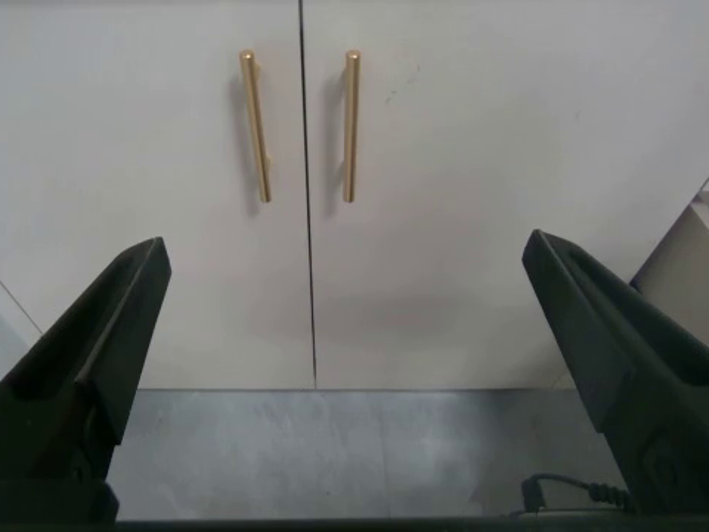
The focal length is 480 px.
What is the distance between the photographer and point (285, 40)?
366mm

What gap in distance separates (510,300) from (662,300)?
177 millimetres

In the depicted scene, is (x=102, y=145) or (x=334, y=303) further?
(x=334, y=303)

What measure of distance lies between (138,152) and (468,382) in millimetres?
608

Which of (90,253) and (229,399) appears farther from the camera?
(229,399)

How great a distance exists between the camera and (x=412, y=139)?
0.446 metres

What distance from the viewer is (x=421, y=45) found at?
1.246 ft

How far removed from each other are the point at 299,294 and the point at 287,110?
256 mm

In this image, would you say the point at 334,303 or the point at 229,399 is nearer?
the point at 334,303

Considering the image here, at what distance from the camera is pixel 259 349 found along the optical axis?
692 mm

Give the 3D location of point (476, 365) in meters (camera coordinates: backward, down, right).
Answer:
(-0.755, 0.152, 0.185)

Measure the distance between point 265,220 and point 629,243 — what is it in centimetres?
40.9

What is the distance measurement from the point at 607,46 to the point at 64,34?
408mm

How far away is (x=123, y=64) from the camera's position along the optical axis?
0.360 meters

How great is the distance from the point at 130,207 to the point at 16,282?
19.6 centimetres

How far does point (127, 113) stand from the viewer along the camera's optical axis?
390 mm

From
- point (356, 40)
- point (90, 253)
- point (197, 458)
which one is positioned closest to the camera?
point (356, 40)

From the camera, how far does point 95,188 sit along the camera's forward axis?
443 mm

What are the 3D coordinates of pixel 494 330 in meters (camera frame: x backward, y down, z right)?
(-0.679, 0.087, 0.190)

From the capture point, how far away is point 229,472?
784mm

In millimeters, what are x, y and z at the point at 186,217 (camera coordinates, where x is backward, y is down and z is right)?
(-486, -49, -171)

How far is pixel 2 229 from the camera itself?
466 millimetres

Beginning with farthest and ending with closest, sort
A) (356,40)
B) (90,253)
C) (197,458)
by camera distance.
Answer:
(197,458)
(90,253)
(356,40)
